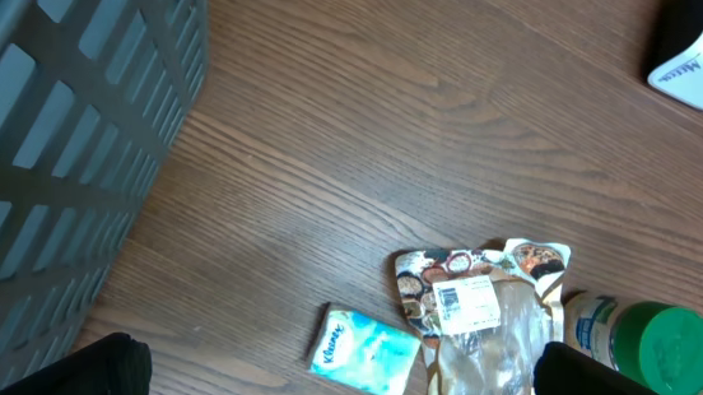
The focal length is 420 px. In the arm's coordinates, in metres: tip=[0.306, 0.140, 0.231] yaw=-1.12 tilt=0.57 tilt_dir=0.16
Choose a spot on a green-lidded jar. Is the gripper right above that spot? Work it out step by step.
Green-lidded jar: at (648, 338)
Going straight down, the gripper lands at: (282, 279)
Gap right in the picture ≈ 0.253 m
Gap up in the picture ≈ -0.036 m
Picture right, in the arm's axes = (cos(yaw), sin(yaw)) = (cos(-1.12), sin(-1.12)) = (0.436, -0.900)
Picture up, in the arm's axes = (-sin(yaw), cos(yaw)) = (0.900, 0.436)
Move = gap right * picture right + gap up * picture up = 0.253 * (0.436, -0.900) + (-0.036) * (0.900, 0.436) = (0.078, -0.243) m
New position = tip + move = (0.306, 0.140) + (0.078, -0.243) = (0.384, -0.103) m
Length of the move = sqrt(0.078^2 + (-0.243)^2) = 0.255 m
Lined up (within 0.02 m)? 0.255 >= 0.02, so no
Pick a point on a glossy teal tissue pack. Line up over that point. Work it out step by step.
Glossy teal tissue pack: at (363, 352)
Going straight down, the gripper lands at: (282, 279)
Gap right in the picture ≈ 0.060 m
Gap up in the picture ≈ -0.052 m
Picture right, in the arm's axes = (cos(yaw), sin(yaw)) = (cos(-1.12), sin(-1.12)) = (0.436, -0.900)
Picture up, in the arm's axes = (-sin(yaw), cos(yaw)) = (0.900, 0.436)
Move = gap right * picture right + gap up * picture up = 0.060 * (0.436, -0.900) + (-0.052) * (0.900, 0.436) = (-0.021, -0.077) m
New position = tip + move = (0.306, 0.140) + (-0.021, -0.077) = (0.285, 0.063) m
Length of the move = sqrt((-0.021)^2 + (-0.077)^2) = 0.080 m
Lined up to begin with (within 0.02 m)? 0.080 >= 0.02, so no
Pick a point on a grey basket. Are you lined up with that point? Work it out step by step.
Grey basket: at (69, 59)
Going straight down, the gripper lands at: (282, 279)
Gap right in the picture ≈ -0.074 m
Gap up in the picture ≈ 0.080 m
Picture right, in the arm's axes = (cos(yaw), sin(yaw)) = (cos(-1.12), sin(-1.12)) = (0.436, -0.900)
Picture up, in the arm's axes = (-sin(yaw), cos(yaw)) = (0.900, 0.436)
Move = gap right * picture right + gap up * picture up = -0.074 * (0.436, -0.900) + 0.080 * (0.900, 0.436) = (0.040, 0.101) m
New position = tip + move = (0.306, 0.140) + (0.040, 0.101) = (0.346, 0.241) m
Length of the move = sqrt(0.040^2 + 0.101^2) = 0.109 m
Lined up (within 0.02 m)? 0.109 >= 0.02, so no
